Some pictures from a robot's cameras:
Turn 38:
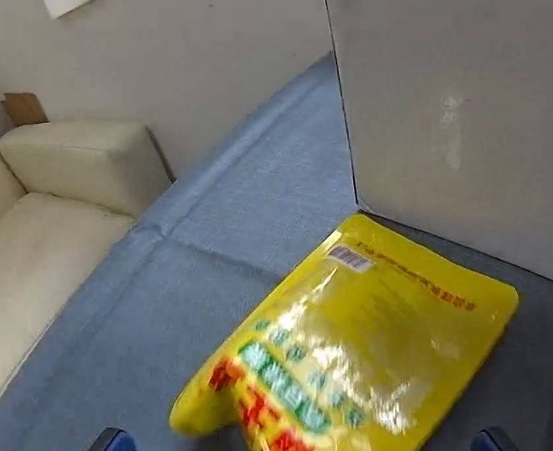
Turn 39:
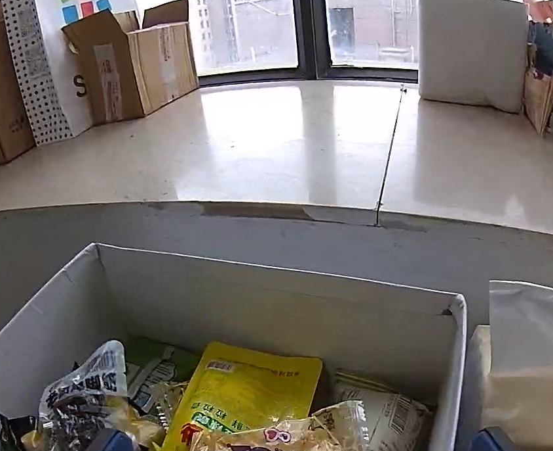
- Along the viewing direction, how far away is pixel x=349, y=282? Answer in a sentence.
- From the viewpoint of this photo, pixel x=349, y=282 is 23.6 cm away.
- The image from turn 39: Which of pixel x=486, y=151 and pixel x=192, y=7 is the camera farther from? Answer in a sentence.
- As for pixel x=486, y=151 and pixel x=192, y=7, the farther away is pixel x=192, y=7.
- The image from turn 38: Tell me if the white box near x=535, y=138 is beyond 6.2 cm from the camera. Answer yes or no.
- yes
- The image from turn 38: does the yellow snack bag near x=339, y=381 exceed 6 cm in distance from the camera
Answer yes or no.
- yes
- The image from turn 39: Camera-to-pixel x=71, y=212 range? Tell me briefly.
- Pixel x=71, y=212 sits 38.2 cm from the camera.
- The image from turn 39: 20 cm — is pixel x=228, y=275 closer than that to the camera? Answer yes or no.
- no
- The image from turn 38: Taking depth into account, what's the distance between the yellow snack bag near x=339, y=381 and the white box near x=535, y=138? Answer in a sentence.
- The Euclidean distance from the yellow snack bag near x=339, y=381 to the white box near x=535, y=138 measures 10.6 cm.
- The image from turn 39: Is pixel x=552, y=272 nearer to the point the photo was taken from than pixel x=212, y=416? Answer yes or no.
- no
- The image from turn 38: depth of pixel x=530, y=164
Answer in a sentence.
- From the look of it, pixel x=530, y=164 is 12.1 cm from the camera.
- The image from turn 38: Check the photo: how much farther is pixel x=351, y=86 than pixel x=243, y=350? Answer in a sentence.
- Relative to the camera, pixel x=351, y=86 is deeper than pixel x=243, y=350 by 2.5 cm.
